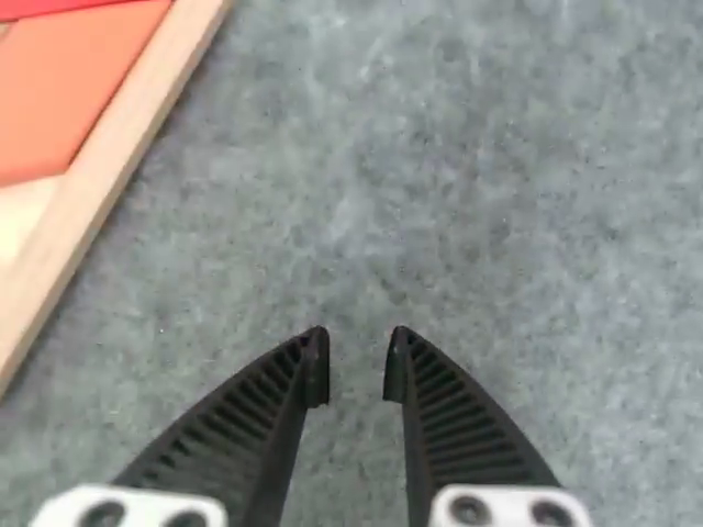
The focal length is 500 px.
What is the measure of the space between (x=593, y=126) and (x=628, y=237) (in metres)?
0.036

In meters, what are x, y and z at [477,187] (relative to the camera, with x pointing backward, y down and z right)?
(-0.145, -0.021, 0.038)

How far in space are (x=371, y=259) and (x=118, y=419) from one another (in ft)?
0.248

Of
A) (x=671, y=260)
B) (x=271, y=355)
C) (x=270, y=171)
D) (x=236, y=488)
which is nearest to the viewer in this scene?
(x=236, y=488)

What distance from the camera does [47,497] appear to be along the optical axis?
0.119 meters

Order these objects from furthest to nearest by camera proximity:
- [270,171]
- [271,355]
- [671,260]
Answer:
1. [671,260]
2. [270,171]
3. [271,355]

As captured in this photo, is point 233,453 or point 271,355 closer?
point 233,453

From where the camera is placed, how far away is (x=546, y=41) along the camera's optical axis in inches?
5.96

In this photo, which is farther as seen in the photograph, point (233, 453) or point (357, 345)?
point (357, 345)

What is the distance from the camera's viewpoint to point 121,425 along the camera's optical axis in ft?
0.404

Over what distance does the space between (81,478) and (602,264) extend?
0.155m

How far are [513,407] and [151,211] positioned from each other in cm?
11.4

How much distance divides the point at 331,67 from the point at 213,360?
0.084 meters

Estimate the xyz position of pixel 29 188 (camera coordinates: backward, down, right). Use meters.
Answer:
(-0.118, -0.017, -0.075)

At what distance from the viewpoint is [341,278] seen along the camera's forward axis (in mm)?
136

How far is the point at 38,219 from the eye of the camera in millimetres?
116

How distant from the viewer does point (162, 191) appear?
0.127 meters

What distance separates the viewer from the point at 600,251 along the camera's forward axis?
0.154 metres

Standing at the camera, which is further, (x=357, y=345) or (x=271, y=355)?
(x=357, y=345)

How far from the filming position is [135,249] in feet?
0.413

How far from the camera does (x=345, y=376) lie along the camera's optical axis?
135 mm

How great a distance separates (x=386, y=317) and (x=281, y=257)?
33 mm

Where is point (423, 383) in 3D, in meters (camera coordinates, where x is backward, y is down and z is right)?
(-0.106, 0.027, 0.016)
